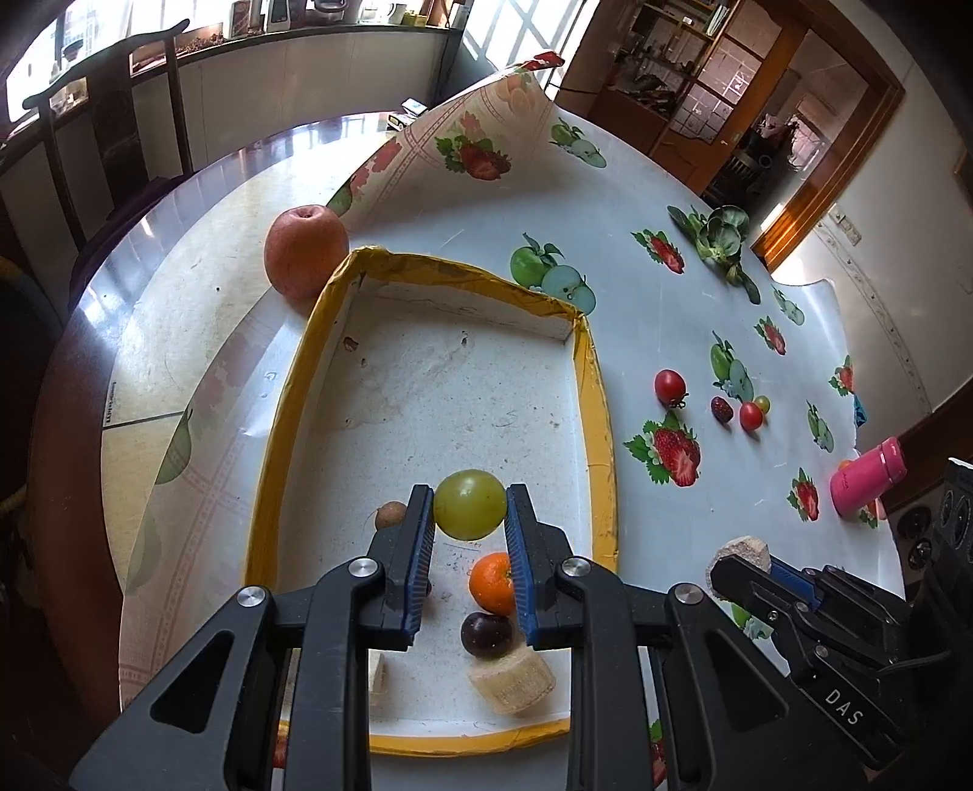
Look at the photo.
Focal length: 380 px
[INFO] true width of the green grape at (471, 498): 2.2cm
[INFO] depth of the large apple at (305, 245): 22.7cm
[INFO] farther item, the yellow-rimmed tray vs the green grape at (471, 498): The yellow-rimmed tray
